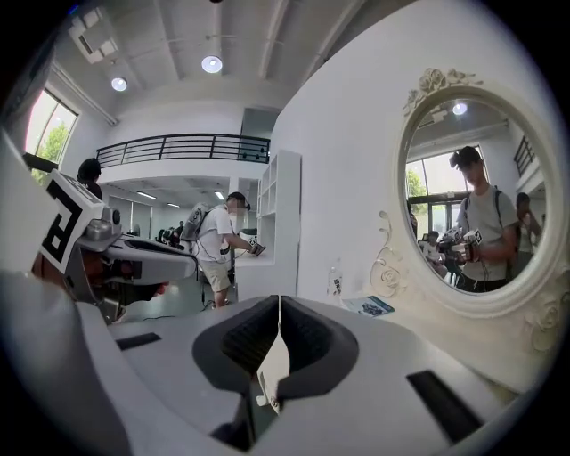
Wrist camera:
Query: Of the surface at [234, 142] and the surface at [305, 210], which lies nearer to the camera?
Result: the surface at [305, 210]
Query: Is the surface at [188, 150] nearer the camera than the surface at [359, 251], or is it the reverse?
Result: the surface at [359, 251]
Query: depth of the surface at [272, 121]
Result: about 3.57 m
